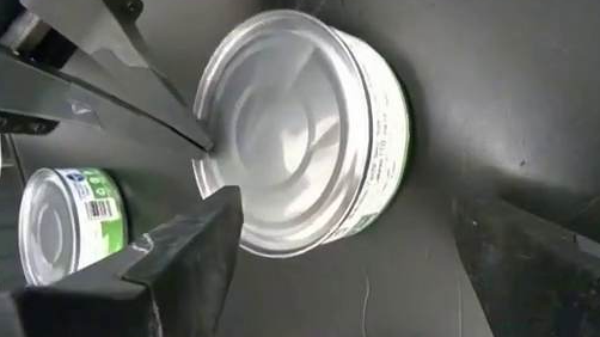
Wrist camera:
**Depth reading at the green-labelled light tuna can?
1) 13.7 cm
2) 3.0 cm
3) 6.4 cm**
1

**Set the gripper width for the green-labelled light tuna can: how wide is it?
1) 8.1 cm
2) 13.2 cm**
1

